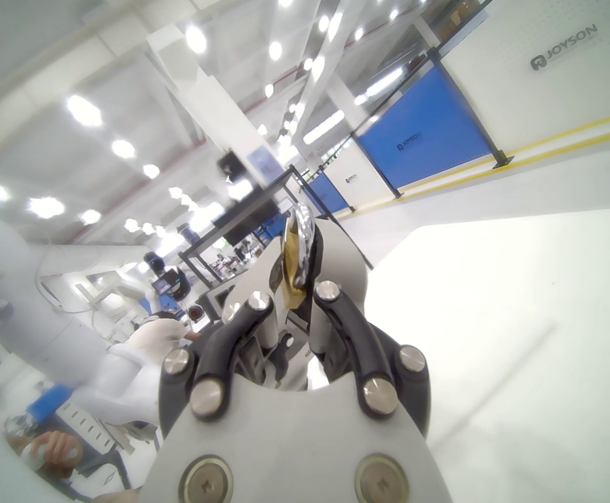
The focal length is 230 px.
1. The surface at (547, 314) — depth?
About 10.2 in.
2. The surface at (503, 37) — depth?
About 53.4 in.
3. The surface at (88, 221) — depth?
About 155.0 in.
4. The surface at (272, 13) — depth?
About 108.0 in.
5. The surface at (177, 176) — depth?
About 176.1 in.
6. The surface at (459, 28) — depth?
About 59.5 in.
